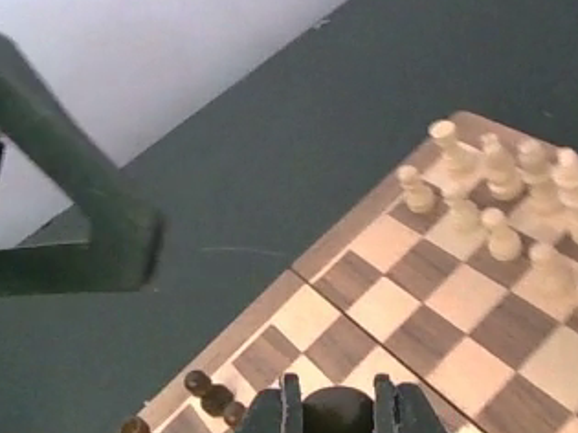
<question>I want the depth gap: how far behind the spot at pixel [382, 272] is the spot at pixel [76, 99] in centimetres?</question>
<answer>The spot at pixel [76, 99] is 28 cm farther back.</answer>
<question>How big is the depth gap between the spot at pixel [241, 112] and the spot at pixel [371, 155] in centimetres?</question>
<answer>11 cm, approximately.</answer>
<question>I'd like the distance from the camera to the spot at pixel [2, 213]. [centimetres]</question>
<answer>68 cm, roughly.</answer>
<question>How far back from the lens is the spot at pixel [277, 246] in centimetres?</question>
<answer>Roughly 47 cm from the viewpoint.</answer>
